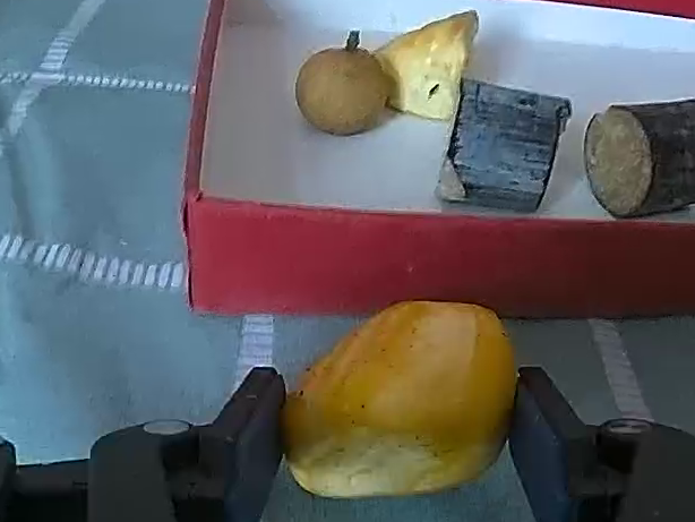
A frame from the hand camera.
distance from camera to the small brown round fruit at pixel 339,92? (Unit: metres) 0.264
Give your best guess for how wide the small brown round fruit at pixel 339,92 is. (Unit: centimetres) 3.0
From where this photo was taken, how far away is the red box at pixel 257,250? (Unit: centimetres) 19.1
